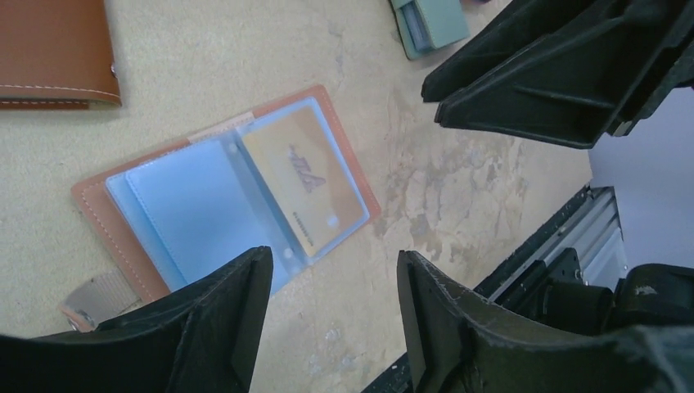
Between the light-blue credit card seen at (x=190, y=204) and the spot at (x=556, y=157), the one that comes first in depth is the light-blue credit card seen at (x=190, y=204).
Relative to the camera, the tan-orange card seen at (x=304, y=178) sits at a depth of 0.229m.
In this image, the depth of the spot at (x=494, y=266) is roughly 0.376m.
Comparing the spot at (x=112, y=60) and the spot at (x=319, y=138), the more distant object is the spot at (x=319, y=138).
